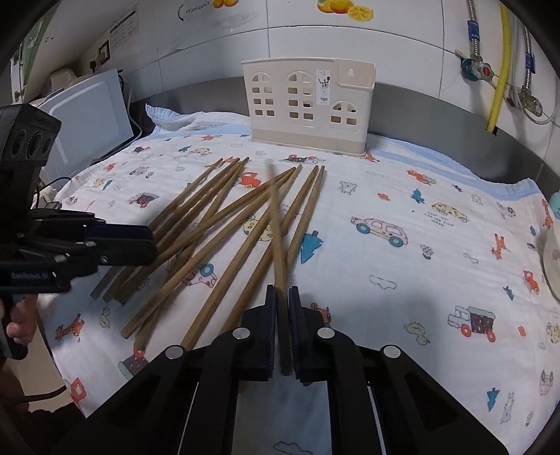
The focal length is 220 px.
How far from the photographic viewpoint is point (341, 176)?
9.66 inches

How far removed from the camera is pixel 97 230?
117 mm

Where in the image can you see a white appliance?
[90, 115]

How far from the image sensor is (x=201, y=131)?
40.7 centimetres

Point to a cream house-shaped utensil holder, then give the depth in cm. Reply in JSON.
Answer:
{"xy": [308, 105], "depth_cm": 25.6}

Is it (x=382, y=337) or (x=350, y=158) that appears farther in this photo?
(x=350, y=158)

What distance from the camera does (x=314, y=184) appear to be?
0.750 feet

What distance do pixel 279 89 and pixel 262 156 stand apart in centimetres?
10.5

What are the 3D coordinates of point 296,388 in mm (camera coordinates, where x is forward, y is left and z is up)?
(99, -10, -84)

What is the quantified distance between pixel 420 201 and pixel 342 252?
0.439ft

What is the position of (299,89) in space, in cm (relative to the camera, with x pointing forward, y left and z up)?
(24.2, -2.7, 20.3)

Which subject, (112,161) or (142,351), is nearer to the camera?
(142,351)

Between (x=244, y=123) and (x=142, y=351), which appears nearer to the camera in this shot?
(x=142, y=351)

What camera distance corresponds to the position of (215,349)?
69 millimetres

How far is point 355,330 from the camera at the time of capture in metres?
0.121

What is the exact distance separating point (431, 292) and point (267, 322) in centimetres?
12.8

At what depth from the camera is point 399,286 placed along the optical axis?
140mm

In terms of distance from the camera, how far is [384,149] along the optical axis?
30.6 cm

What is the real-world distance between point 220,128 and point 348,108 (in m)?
0.268
